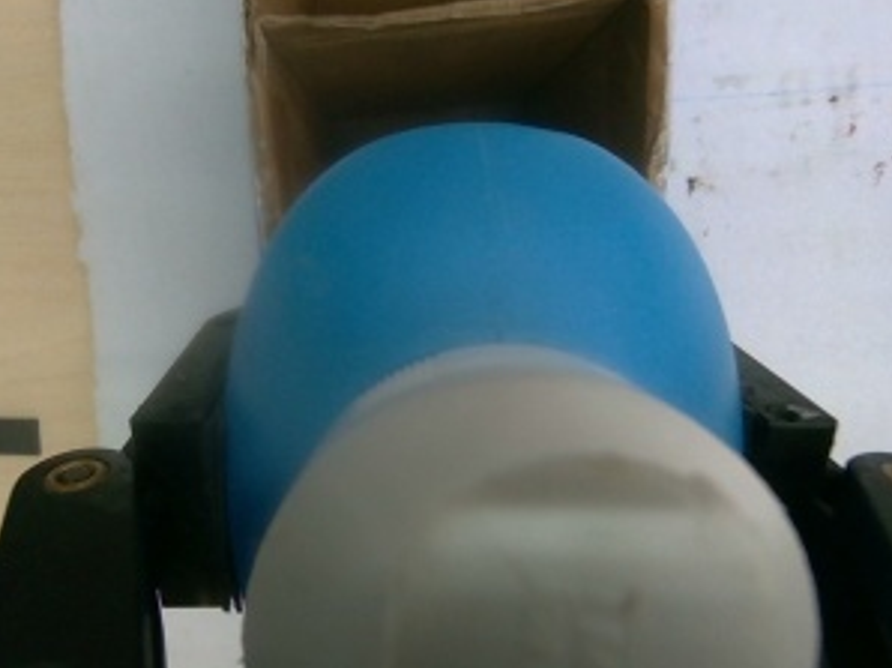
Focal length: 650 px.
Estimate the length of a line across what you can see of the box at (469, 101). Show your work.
True span ≈ 9.8 cm
Edge pixels: (252, 101), (663, 101)
Apparent span = 663 - 252 = 411 px
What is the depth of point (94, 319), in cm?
33.8
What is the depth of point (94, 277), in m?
0.334
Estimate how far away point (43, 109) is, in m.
0.333
